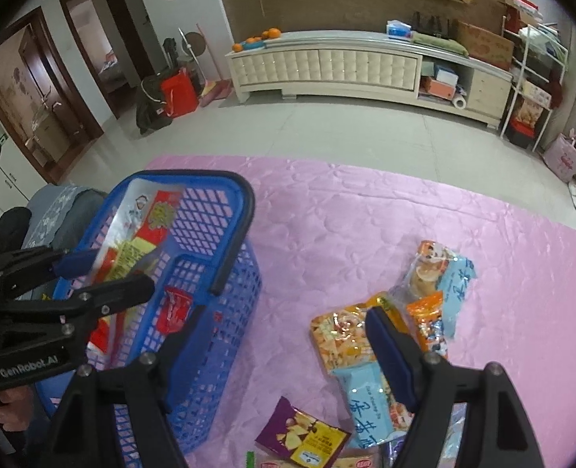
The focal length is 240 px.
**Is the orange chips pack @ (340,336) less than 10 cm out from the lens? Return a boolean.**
False

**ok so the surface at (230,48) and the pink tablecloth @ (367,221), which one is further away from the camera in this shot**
The surface at (230,48) sits farther back.

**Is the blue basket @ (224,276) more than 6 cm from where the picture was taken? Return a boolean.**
True

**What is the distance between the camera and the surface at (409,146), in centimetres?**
About 98 cm.

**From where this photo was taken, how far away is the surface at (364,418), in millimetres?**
Looks like 142 mm.

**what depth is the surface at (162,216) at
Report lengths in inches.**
Estimated at 6 in.

